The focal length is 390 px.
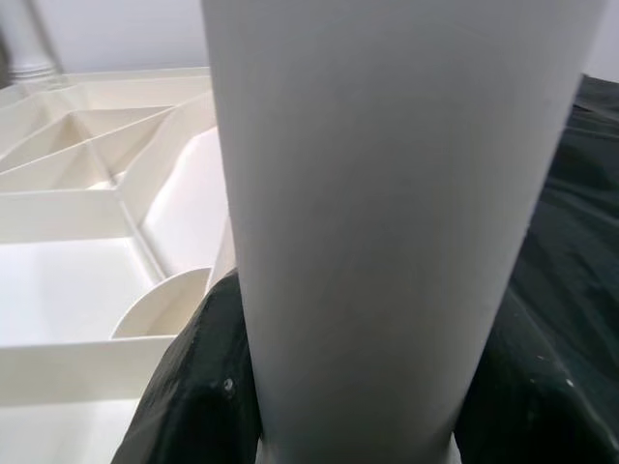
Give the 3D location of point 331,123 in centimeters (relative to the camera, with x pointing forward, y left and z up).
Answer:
(4.8, -0.3, 1.3)

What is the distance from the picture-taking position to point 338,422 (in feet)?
0.190

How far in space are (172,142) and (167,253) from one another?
15.8cm

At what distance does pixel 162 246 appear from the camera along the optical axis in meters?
0.233

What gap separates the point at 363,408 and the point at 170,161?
30.7 centimetres

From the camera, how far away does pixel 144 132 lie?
36.4cm

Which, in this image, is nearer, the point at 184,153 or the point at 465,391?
the point at 465,391

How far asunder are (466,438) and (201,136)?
0.353 metres

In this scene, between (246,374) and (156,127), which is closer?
(246,374)

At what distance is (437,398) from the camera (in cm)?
5.6

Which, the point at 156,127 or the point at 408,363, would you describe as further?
the point at 156,127

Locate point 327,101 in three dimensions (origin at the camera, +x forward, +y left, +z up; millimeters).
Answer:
(47, -2, 15)

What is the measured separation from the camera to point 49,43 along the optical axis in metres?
0.400

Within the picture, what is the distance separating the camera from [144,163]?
1.006 ft

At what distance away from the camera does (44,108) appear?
1.386 ft

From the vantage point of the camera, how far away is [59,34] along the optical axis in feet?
1.303

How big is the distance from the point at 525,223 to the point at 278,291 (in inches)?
1.41

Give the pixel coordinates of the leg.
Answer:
[397, 222]
